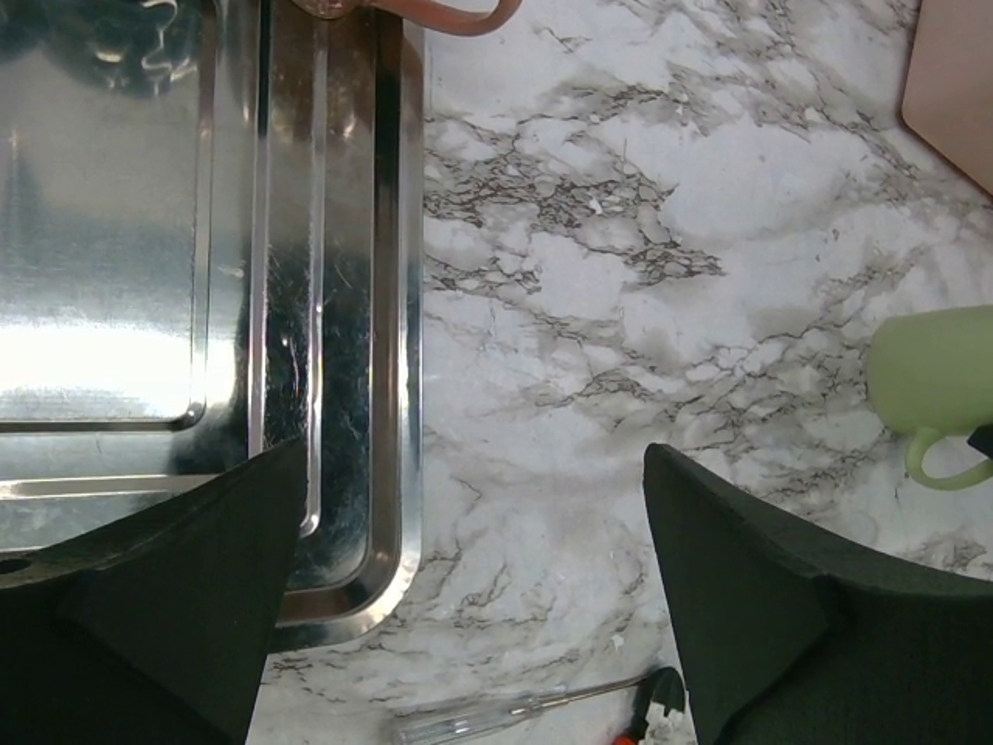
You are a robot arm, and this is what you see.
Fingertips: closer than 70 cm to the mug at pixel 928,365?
yep
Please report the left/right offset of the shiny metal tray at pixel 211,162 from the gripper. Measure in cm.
10.9 cm to the left
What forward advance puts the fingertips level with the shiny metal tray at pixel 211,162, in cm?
14.0 cm
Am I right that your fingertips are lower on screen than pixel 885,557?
nope
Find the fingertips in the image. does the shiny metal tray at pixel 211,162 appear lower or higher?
higher
